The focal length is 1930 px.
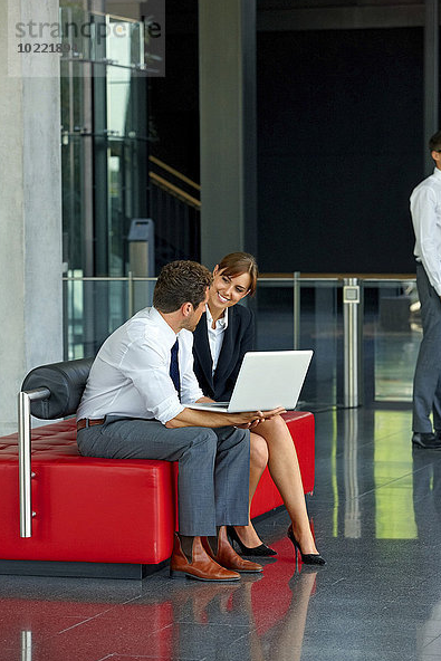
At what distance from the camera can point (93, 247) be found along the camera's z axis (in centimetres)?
2838

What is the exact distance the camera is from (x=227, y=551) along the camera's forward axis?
7.23 metres

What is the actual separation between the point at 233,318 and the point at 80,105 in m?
19.9

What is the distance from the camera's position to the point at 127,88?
94.8ft

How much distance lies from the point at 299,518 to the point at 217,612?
1111mm

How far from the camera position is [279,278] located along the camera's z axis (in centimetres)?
1542

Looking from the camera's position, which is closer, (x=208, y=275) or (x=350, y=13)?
(x=208, y=275)

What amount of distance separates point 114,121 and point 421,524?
20.6 m

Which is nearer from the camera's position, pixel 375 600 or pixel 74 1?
pixel 375 600

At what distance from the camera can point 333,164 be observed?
1491 inches

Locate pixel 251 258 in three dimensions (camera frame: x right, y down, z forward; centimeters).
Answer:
(13, -30, 804)

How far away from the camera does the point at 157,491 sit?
271 inches

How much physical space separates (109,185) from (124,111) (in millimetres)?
1185

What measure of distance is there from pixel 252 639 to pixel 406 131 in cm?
3113

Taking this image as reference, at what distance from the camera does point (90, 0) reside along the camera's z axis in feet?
81.8

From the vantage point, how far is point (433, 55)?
29.0m

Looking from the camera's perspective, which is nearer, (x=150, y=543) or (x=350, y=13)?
(x=150, y=543)

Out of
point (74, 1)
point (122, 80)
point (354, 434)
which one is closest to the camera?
point (354, 434)

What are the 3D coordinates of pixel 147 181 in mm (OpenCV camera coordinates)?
(-1134, -2330, 30120)

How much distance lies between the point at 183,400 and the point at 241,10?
6.49 meters

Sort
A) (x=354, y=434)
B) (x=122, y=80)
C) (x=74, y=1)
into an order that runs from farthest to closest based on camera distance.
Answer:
(x=122, y=80)
(x=74, y=1)
(x=354, y=434)

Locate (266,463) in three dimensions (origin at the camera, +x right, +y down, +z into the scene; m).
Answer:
(0.18, 0.53, 7.61)

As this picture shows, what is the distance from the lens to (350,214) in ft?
125
